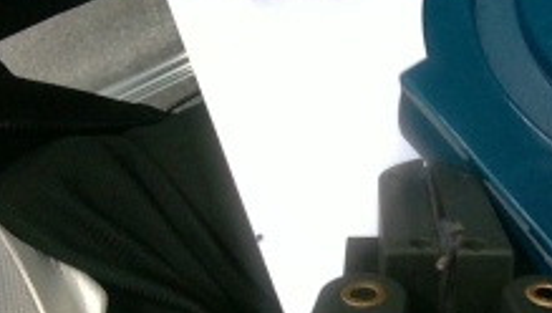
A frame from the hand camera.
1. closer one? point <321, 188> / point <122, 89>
Point <321, 188>, it seems.
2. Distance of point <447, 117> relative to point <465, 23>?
Approximately 1.3 inches.
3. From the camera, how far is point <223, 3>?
About 10.7 inches.
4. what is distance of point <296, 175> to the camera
7.5 inches.
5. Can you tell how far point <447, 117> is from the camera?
4.1 inches, roughly.
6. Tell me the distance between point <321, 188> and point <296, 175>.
Roughly 0.5 inches.
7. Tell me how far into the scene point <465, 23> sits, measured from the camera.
Roughly 4.9 inches.
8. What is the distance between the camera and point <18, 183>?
Maybe 13.3 inches.
